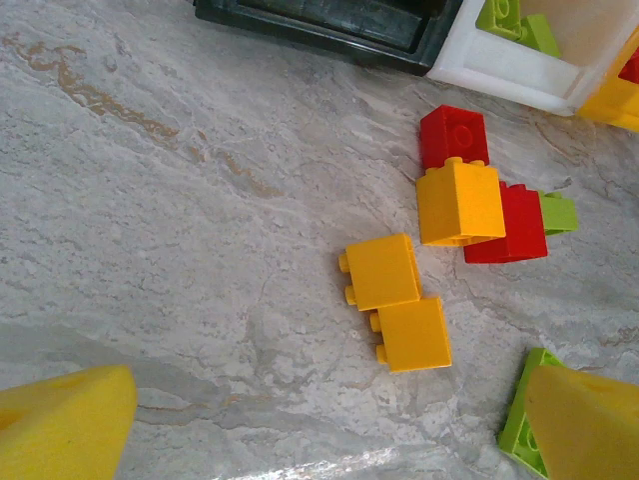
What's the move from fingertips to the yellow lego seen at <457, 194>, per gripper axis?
Right by 65 millimeters; up by 8 millimeters; forward by 120 millimeters
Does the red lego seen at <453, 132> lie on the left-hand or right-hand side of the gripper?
Right
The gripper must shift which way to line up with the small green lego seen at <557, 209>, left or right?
Right
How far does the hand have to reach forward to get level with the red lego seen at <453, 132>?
~154 millimeters
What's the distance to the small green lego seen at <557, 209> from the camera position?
~230 millimeters
